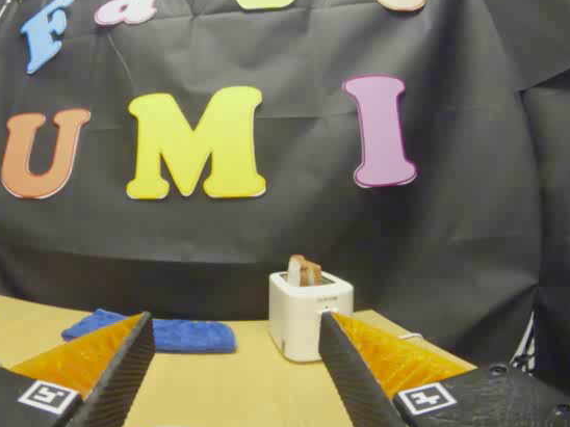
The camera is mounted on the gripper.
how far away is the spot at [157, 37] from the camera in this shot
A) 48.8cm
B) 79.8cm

B) 79.8cm

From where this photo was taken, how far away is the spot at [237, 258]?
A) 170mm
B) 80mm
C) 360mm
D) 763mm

D) 763mm

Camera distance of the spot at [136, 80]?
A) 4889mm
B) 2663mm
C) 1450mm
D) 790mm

D) 790mm

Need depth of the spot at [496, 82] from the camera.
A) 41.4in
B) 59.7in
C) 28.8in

C) 28.8in

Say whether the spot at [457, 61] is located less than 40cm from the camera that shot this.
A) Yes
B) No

B) No

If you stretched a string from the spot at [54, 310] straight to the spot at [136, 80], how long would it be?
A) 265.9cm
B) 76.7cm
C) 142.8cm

B) 76.7cm

